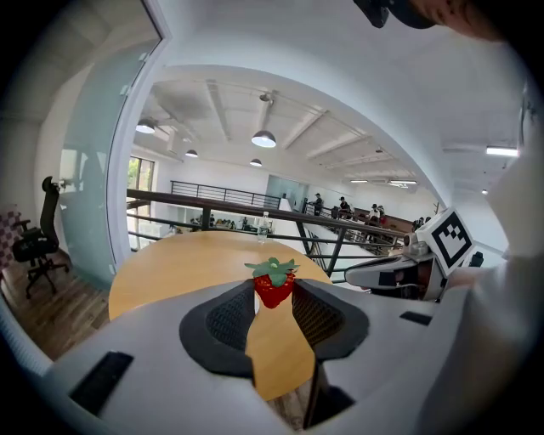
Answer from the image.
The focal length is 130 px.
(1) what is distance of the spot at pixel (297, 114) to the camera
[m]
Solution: Approx. 3.46 m
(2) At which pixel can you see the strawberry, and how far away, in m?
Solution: (273, 282), 0.10 m
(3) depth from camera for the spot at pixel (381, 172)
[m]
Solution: Approx. 5.00 m
